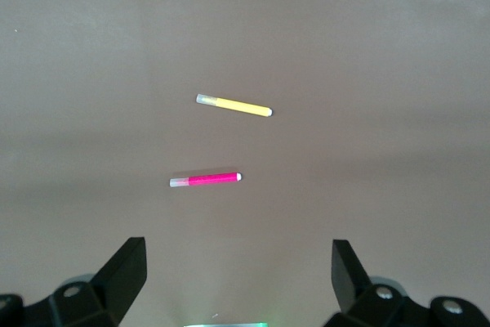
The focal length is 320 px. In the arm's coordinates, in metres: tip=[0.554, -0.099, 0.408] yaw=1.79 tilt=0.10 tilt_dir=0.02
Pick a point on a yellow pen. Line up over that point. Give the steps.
Yellow pen: at (233, 105)
Where the gripper would land: (259, 116)
Error right in the image ≈ -0.045 m
Error up in the image ≈ 0.020 m
Image right, in the arm's axes = (cos(yaw), sin(yaw)) = (cos(1.79), sin(1.79)) = (-0.217, 0.976)
Image up, in the arm's axes = (-sin(yaw), cos(yaw)) = (-0.976, -0.217)
Move = error right * image right + error up * image up = -0.045 * (-0.217, 0.976) + 0.020 * (-0.976, -0.217) = (-0.010, -0.048) m
Goal = tip + move = (0.554, -0.099) + (-0.010, -0.048) = (0.544, -0.147) m
Length of the move = sqrt((-0.010)^2 + (-0.048)^2) = 0.049 m
Lined up already (within 0.02 m)? 0.049 >= 0.02, so no
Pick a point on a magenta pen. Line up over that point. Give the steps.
Magenta pen: at (206, 180)
Where the gripper would land: (259, 116)
Error right in the image ≈ -0.102 m
Error up in the image ≈ -0.121 m
Image right, in the arm's axes = (cos(yaw), sin(yaw)) = (cos(1.79), sin(1.79)) = (-0.217, 0.976)
Image up, in the arm's axes = (-sin(yaw), cos(yaw)) = (-0.976, -0.217)
Move = error right * image right + error up * image up = -0.102 * (-0.217, 0.976) + (-0.121) * (-0.976, -0.217) = (0.140, -0.073) m
Goal = tip + move = (0.554, -0.099) + (0.140, -0.073) = (0.694, -0.172) m
Length of the move = sqrt(0.140^2 + (-0.073)^2) = 0.158 m
Lined up already (within 0.02 m)? 0.158 >= 0.02, so no
